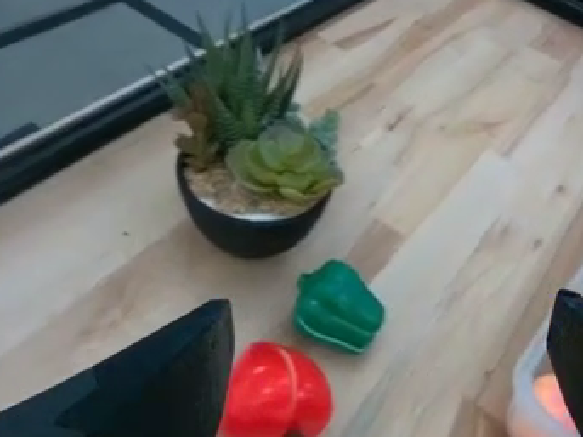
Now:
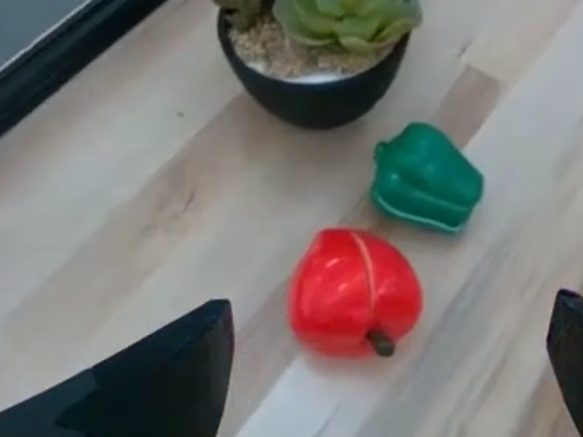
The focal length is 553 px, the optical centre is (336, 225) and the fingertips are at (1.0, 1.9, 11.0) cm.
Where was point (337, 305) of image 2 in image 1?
[262, 405]
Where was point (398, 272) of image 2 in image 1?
[315, 380]
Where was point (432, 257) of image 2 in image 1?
[341, 373]
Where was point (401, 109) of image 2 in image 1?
[322, 248]
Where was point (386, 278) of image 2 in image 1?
[306, 383]
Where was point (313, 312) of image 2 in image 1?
[241, 411]
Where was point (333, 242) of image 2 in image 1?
[260, 352]
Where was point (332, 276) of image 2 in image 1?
[258, 381]
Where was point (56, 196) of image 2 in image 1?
out of view
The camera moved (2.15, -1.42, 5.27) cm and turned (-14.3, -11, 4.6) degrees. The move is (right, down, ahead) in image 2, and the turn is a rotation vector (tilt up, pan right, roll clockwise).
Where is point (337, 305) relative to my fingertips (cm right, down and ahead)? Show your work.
Same point in image 1: (262, 405)
Lens distortion: small
With the camera's turn undone = (262, 405) rotated by (14.3, 11, -4.6) degrees = (379, 261)
Shift in y = 261 − 305 = -44 px
Pixels from centre = 261 − 225 = 36 px
Depth = (focal length × move down − pixels from centre × move ahead) ÷ shift = (553 × (-1.42) − 36 × 5.27) ÷ (-44) = (-785.26 − 189.72) ÷ (-44) = -974.98 ÷ (-44) = 22.2 cm
Right of the camera = (x − centre x) × depth ÷ focal length = (337 − 336) × 22.2 ÷ 553 = 0.0 cm
Down from the camera = (y − centre y) × depth ÷ focal length = (305 − 225) × 22.2 ÷ 553 = 3.2 cm
From the fingertips = (right, down, depth) − fingertips = (0.0, 3.2, 22.2) − (1.0, 1.9, 11.0) = (-1.0, 1.3, 11.2) cm
Between the fingers? no
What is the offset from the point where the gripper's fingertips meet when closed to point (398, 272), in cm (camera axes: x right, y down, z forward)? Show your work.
Same point in image 1: (315, 380)
Lens distortion: small
With the camera's turn undone = (315, 380) rotated by (14.3, 11, -4.6) degrees = (428, 236)
Shift in y = 236 − 272 = -36 px
Pixels from centre = 236 − 225 = 11 px
Depth = (focal length × move down − pixels from centre × move ahead) ÷ shift = (553 × (-1.42) − 11 × 5.27) ÷ (-36) = (-785.26 − 57.97) ÷ (-36) = -843.23 ÷ (-36) = 23.4 cm
Right of the camera = (x − centre x) × depth ÷ focal length = (398 − 336) × 23.4 ÷ 553 = 2.6 cm
Down from the camera = (y − centre y) × depth ÷ focal length = (272 − 225) × 23.4 ÷ 553 = 2.0 cm
From the fingertips = (right, down, depth) − fingertips = (2.6, 2.0, 23.4) − (1.0, 1.9, 11.0) = (1.6, 0.1, 12.4) cm
Between the fingers? no
